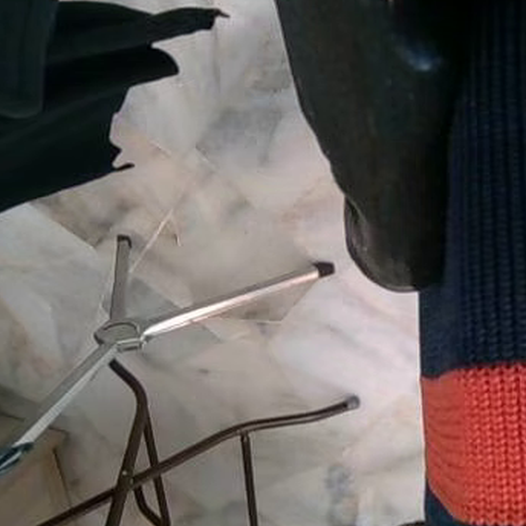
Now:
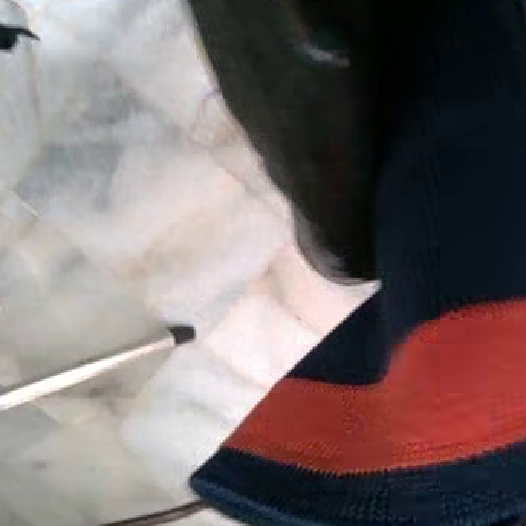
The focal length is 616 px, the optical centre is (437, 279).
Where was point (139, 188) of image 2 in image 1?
[295, 147]
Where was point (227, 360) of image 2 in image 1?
[359, 292]
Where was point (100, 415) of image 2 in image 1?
[252, 333]
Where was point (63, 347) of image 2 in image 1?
[227, 276]
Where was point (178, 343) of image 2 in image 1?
[320, 276]
